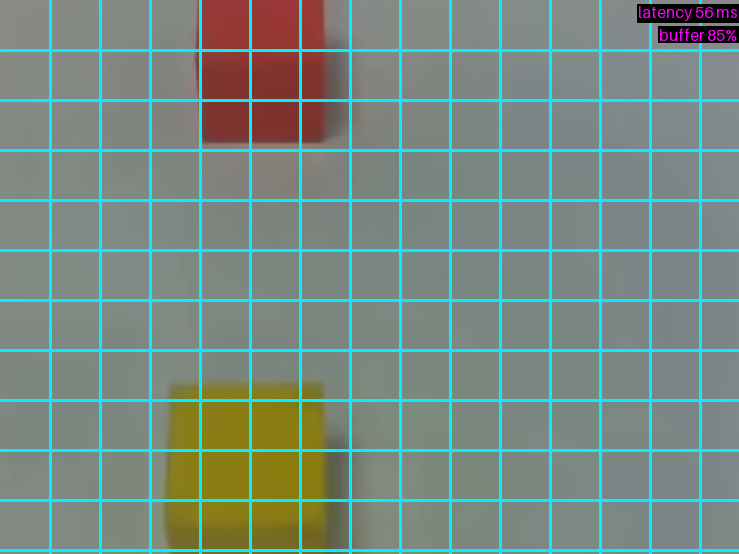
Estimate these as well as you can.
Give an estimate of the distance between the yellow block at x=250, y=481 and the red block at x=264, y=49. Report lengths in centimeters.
about 14.7 cm
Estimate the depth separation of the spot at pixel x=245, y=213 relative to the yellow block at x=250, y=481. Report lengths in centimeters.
about 9.9 cm
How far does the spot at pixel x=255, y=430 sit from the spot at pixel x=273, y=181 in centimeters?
about 12.3 cm
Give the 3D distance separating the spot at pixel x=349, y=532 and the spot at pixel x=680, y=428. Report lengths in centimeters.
about 10.1 cm
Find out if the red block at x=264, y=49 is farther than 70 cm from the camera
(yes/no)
no
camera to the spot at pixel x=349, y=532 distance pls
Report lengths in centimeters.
about 38.2 cm
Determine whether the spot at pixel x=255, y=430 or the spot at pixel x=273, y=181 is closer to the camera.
the spot at pixel x=255, y=430
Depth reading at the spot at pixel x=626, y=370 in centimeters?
about 41.9 cm
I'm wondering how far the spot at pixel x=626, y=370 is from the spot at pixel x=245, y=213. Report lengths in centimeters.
about 12.8 cm
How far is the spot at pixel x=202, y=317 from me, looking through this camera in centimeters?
about 42.2 cm
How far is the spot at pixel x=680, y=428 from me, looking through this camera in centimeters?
about 40.7 cm
